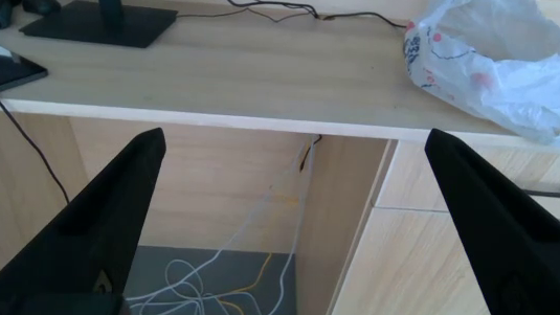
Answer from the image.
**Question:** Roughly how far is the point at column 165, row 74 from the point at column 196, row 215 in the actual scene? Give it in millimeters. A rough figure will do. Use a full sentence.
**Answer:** The point at column 165, row 74 and the point at column 196, row 215 are 862 mm apart.

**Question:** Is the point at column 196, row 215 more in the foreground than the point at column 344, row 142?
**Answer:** nope

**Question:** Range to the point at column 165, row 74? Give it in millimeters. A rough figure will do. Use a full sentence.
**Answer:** By my estimate, the point at column 165, row 74 is 510 mm from the camera.

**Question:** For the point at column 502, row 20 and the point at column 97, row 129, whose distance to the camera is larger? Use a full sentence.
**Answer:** Comparing how far the point at column 502, row 20 and the point at column 97, row 129 are from the camera, the farther is the point at column 97, row 129.

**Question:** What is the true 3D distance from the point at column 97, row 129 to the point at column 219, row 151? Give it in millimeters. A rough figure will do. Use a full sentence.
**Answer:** A straight line from the point at column 97, row 129 to the point at column 219, row 151 would be 357 mm long.

